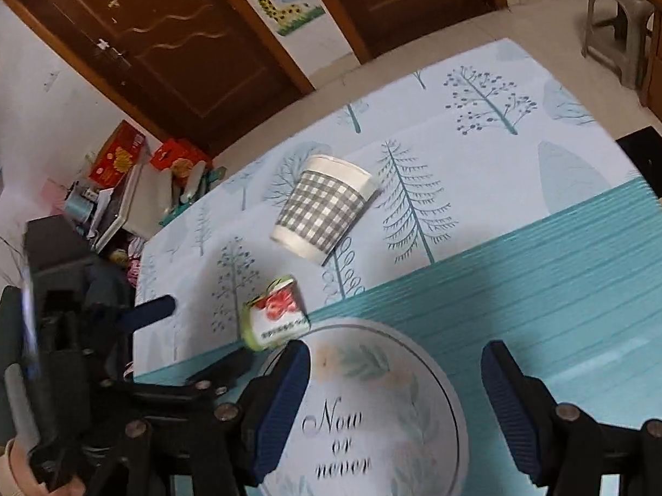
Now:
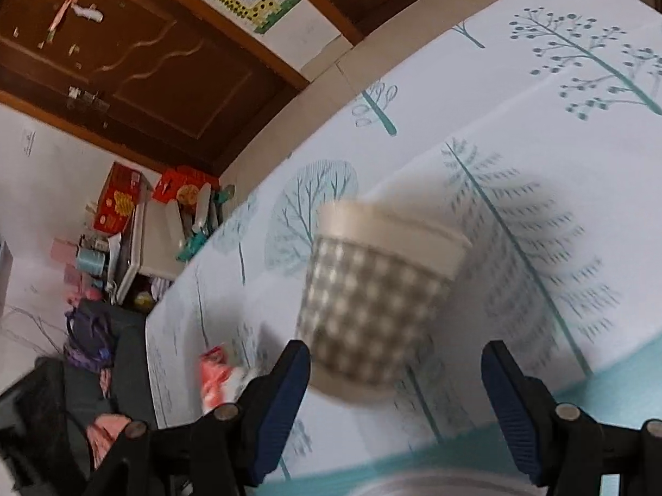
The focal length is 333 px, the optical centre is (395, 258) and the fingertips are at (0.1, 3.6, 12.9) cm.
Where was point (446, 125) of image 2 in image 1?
[389, 130]
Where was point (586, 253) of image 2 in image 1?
[443, 201]
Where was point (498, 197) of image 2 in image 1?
[404, 170]
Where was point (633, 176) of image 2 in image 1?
[483, 165]
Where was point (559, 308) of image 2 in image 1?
[421, 226]
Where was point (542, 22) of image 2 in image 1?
[467, 76]
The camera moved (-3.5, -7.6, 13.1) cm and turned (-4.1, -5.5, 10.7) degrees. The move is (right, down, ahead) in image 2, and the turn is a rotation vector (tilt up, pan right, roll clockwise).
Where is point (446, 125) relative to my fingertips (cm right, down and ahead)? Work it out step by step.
Same point in image 1: (389, 130)
Lens distortion: too large to triangulate
Depth by eye ≈ 19.5 cm
Right of the camera ≈ 3.2 cm
Down from the camera ≈ -8.3 cm
Offset = (right, down, depth) - fingertips = (3.2, -8.3, 19.5) - (0.1, 3.6, 12.9) = (3.1, -11.9, 6.6) cm
Would closing now pinch that exact spot? no
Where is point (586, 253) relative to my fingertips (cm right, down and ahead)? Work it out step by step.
Same point in image 1: (443, 201)
Lens distortion: too large to triangulate
Depth by eye ≈ 13.9 cm
Right of the camera ≈ 9.0 cm
Down from the camera ≈ -0.3 cm
Offset = (right, down, depth) - fingertips = (9.0, -0.3, 13.9) - (0.1, 3.6, 12.9) = (8.9, -3.9, 1.0) cm
Would closing now pinch that exact spot? no
